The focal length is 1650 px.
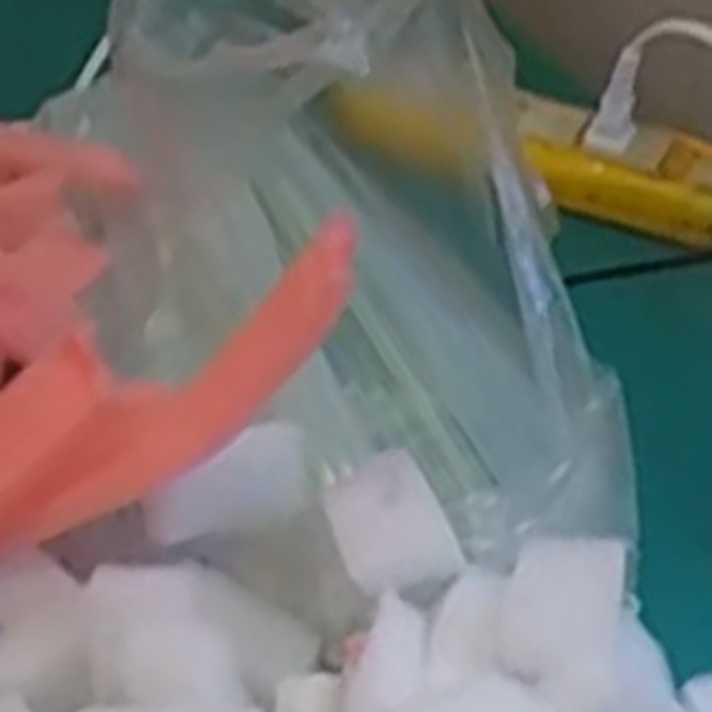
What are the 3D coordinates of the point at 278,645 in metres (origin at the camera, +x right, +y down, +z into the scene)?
(-0.020, 0.076, 0.433)

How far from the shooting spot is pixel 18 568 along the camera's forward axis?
1.550 ft

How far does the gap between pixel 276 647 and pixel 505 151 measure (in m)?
0.194

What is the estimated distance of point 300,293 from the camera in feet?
1.336

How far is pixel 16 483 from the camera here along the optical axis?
451 millimetres

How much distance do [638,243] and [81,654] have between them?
35.0 centimetres

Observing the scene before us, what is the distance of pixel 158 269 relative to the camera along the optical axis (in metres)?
0.547

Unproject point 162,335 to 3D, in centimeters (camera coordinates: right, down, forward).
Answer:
(-6.2, -0.7, 52.9)

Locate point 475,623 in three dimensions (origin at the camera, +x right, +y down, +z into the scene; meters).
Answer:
(0.030, 0.069, 0.426)

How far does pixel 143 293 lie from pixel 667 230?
0.252 m

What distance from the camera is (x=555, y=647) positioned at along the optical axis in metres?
0.410

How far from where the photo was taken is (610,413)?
50.2cm

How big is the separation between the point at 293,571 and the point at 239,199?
0.441 ft

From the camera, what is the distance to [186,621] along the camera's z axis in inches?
16.78

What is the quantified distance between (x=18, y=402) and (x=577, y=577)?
0.523 ft

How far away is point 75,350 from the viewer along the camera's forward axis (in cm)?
44.3

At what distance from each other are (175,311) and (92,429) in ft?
0.293

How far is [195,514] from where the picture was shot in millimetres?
478
